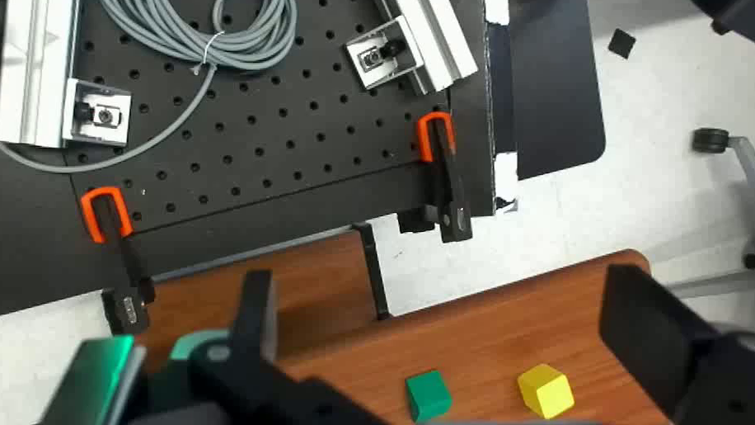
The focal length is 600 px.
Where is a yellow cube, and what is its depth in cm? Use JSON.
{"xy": [547, 391], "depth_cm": 49.3}
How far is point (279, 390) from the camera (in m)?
0.096
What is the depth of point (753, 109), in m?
1.486
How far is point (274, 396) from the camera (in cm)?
9.4
